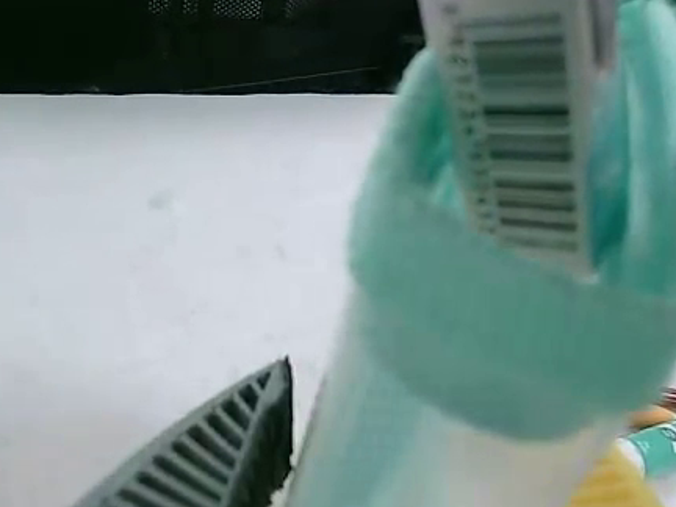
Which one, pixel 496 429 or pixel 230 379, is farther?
pixel 230 379

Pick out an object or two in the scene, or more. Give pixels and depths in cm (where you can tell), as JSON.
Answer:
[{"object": "eraser", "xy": [520, 124]}, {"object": "pouch", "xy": [528, 329], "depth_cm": 7.6}]

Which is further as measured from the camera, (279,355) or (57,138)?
(57,138)

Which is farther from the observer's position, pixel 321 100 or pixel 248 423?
pixel 321 100

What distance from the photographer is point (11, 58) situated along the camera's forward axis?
64.1 cm

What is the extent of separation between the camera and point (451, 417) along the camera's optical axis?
8.3 centimetres

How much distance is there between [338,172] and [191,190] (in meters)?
0.097

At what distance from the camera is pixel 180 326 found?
345 mm

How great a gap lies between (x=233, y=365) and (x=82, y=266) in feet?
0.334

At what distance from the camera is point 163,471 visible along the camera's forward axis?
97 mm

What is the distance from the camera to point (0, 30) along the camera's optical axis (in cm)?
62.0

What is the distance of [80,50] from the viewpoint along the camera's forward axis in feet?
2.119

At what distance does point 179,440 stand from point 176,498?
0.036 ft

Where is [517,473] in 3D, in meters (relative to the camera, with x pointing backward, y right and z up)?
(-0.085, 0.021, -0.026)

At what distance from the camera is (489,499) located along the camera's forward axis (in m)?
0.089

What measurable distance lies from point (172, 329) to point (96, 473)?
0.080 metres

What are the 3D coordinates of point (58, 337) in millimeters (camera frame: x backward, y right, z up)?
(-330, -129, -39)

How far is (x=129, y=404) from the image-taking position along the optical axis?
0.307m
